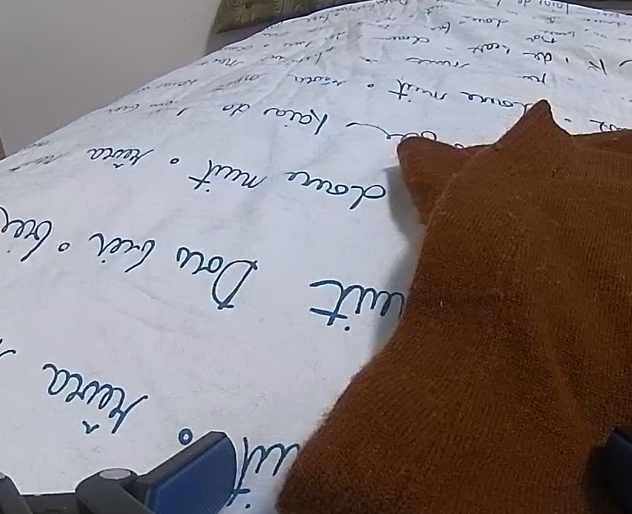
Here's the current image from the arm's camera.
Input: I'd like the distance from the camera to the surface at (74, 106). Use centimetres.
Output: Its depth is about 91.8 cm.
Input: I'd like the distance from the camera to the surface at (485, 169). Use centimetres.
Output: Its depth is about 21.3 cm.
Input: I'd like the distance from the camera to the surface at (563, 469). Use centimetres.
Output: Its depth is about 11.7 cm.
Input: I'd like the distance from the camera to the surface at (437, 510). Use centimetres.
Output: Its depth is about 10.9 cm.
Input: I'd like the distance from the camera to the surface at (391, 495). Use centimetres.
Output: Its depth is about 11.0 cm.
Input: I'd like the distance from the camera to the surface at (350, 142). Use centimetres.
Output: Its depth is about 28.7 cm.
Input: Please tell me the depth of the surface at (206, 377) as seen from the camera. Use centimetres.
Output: About 16.4 cm.
